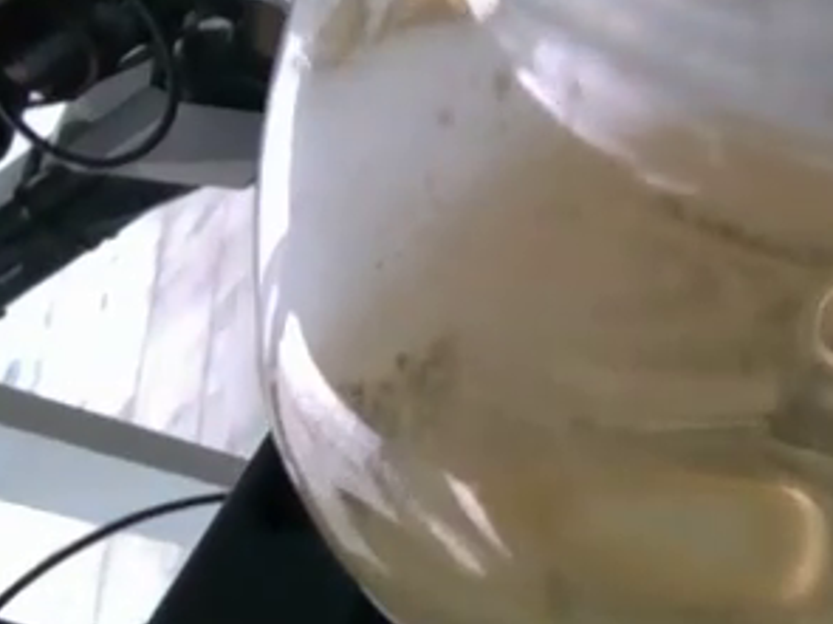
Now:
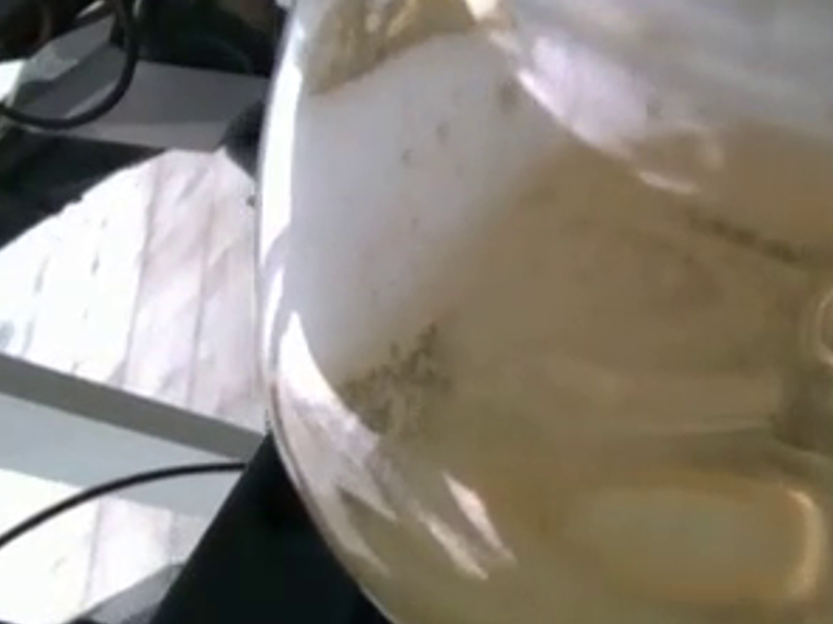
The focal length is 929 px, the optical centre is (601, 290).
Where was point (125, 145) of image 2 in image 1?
[163, 183]
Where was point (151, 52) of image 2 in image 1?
[192, 93]
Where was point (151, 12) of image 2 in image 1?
[191, 56]
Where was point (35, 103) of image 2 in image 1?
[79, 141]
